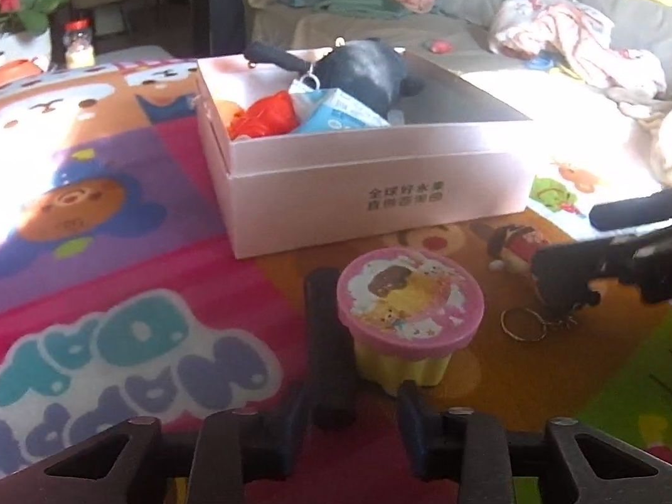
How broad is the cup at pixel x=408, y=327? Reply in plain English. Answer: Around 0.050 m, I'd say.
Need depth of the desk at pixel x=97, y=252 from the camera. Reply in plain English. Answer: I'd say 0.250 m.
